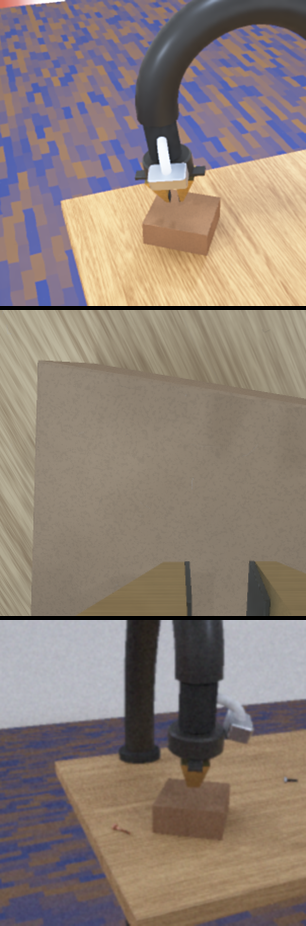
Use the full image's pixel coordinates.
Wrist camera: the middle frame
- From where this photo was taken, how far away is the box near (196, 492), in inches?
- approx. 3.9 inches
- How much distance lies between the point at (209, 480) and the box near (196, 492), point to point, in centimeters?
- approx. 0.6 centimeters
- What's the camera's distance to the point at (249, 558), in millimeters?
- approx. 101 millimeters
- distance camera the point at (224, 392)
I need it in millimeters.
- approx. 90 millimeters
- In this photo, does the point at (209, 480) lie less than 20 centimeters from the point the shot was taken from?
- yes
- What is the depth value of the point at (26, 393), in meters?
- approx. 0.152 meters
